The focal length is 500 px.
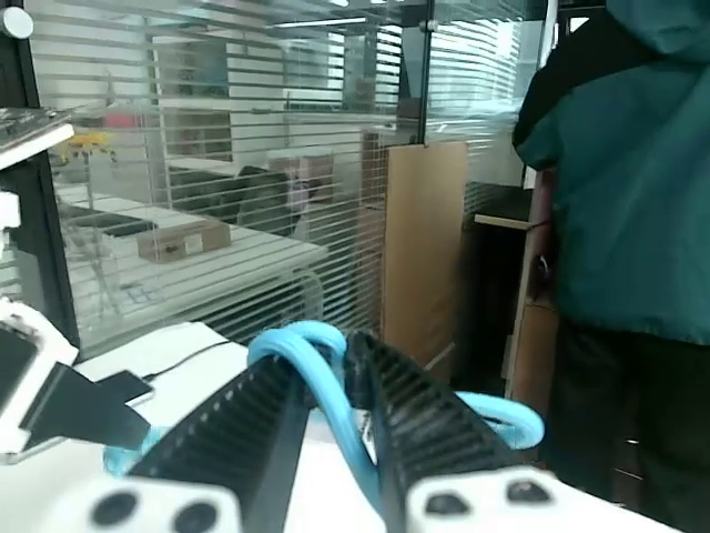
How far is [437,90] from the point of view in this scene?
1.31 meters

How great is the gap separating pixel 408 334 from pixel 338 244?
1.231 feet

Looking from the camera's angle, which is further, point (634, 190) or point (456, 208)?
point (456, 208)

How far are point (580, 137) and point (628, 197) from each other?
0.441 feet

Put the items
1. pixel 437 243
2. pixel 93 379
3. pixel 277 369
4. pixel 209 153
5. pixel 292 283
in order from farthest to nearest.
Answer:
pixel 437 243
pixel 292 283
pixel 209 153
pixel 93 379
pixel 277 369

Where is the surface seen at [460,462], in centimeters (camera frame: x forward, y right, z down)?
(8.9, 1.7, 3.5)

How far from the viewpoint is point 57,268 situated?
640 mm

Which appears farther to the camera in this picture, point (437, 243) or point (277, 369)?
point (437, 243)

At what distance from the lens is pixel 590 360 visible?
1.03 meters

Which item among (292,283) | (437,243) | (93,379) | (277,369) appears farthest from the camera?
(437,243)

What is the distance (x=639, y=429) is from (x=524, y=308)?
13.43 inches

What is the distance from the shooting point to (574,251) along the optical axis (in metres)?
0.94

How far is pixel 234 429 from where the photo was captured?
10.0 centimetres

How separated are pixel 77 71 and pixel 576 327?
951mm

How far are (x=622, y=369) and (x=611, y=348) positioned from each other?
0.190 ft

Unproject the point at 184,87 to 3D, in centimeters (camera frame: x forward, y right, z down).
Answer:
(74.5, -26.9, -26.7)

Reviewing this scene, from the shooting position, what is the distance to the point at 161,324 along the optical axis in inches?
32.01

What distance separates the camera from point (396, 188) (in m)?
1.20

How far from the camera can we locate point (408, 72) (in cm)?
121.8

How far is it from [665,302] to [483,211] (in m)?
0.84

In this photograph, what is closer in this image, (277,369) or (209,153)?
(277,369)

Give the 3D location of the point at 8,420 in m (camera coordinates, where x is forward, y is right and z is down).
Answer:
(0.218, -0.156, 0.067)

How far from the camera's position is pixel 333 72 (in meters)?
1.00
